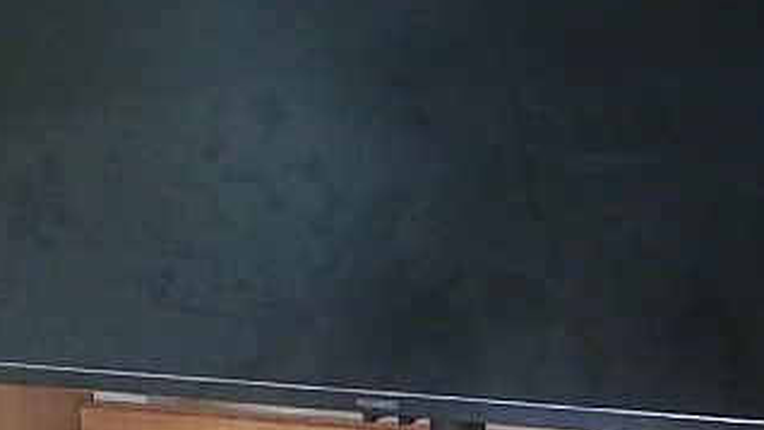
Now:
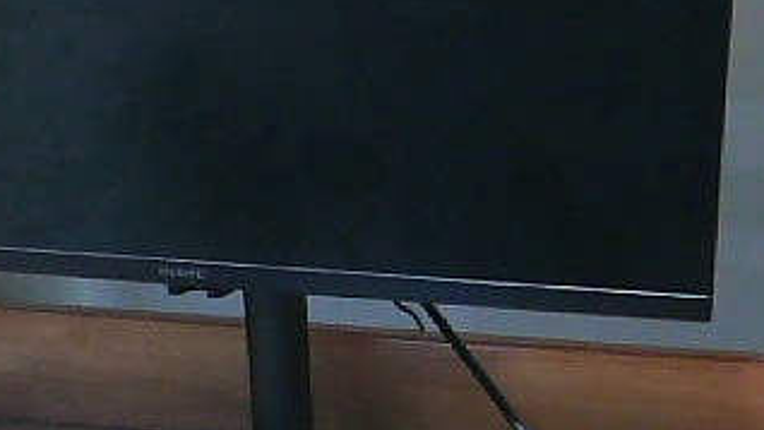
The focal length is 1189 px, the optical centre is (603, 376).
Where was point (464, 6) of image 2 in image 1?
[636, 157]
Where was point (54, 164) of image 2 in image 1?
[264, 306]
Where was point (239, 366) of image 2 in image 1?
out of view
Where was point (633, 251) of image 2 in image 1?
out of view
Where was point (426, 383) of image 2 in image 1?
out of view
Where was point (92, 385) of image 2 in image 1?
out of view
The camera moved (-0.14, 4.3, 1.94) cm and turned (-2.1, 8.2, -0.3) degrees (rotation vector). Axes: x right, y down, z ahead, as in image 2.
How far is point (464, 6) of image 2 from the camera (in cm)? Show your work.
Same point in image 1: (636, 157)
Lens distortion: small
Corrected for the turn = (636, 157) rotated by (2.1, -8.2, 0.3) degrees = (466, 110)
Disparity in y = 110 - 6 = 104 px
Pixels from centre = 110 - 376 = -266 px
Depth = (focal length * move down - pixels from centre * move ahead) / disparity = (1189 * 4.3 - (-266) * 1.94) / 104 = (5112.7 - (-516.04)) / 104 = 5628.74 / 104 = 54.1 cm
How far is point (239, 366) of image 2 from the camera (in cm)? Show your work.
Same point in image 1: out of view, so can't triangulate
Depth ~ 80.7 cm
